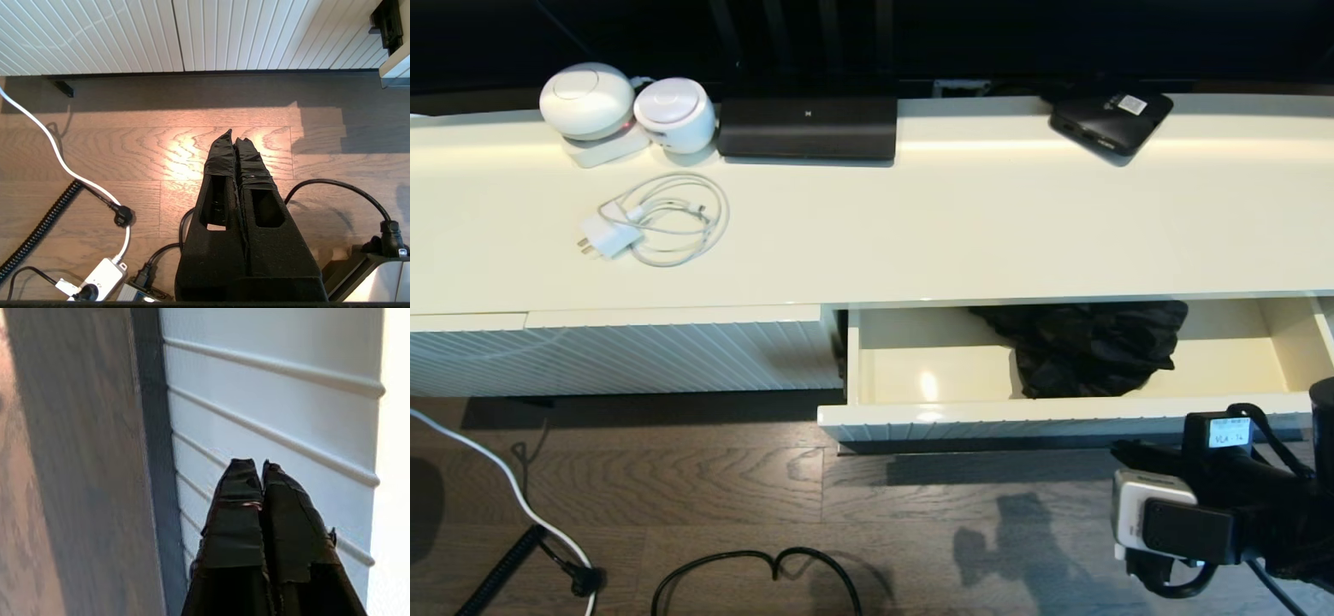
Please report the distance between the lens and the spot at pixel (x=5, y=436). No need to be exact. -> 49 cm
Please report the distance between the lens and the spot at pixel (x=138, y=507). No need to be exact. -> 56 cm
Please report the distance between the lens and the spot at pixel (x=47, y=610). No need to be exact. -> 55 cm
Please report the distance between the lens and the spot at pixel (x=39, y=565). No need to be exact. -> 54 cm
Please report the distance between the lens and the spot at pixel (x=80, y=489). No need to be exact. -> 53 cm
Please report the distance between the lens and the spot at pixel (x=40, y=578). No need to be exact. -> 54 cm
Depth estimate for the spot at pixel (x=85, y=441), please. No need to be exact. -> 52 cm
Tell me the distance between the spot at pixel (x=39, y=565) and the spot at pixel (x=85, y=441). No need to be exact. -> 14 cm
